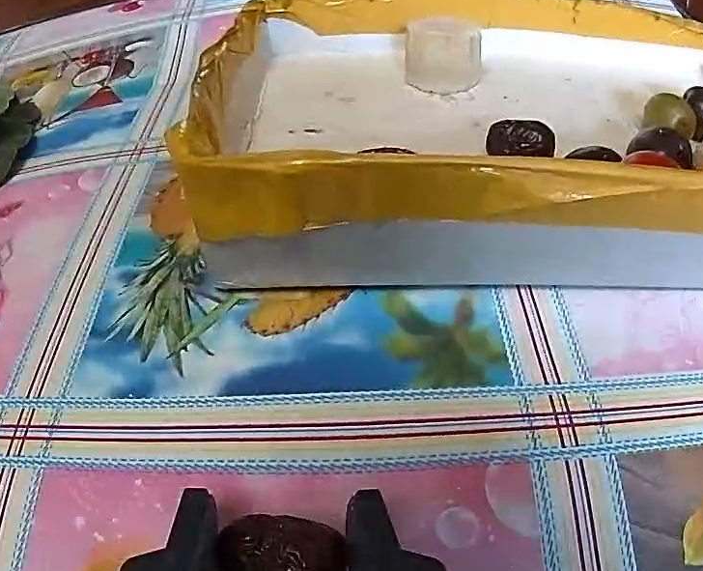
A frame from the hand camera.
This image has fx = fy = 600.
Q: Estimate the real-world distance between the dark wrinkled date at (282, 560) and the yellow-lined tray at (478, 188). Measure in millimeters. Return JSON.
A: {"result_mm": 97}
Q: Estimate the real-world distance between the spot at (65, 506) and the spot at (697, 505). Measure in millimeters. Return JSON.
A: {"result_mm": 159}
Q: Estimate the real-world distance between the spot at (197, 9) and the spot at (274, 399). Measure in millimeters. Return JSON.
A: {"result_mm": 304}
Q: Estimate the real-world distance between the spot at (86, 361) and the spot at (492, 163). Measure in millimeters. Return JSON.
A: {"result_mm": 126}
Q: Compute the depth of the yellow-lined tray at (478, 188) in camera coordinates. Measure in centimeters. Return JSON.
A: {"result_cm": 14.3}
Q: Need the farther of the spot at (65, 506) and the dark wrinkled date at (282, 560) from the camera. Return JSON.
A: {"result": "spot at (65, 506)"}
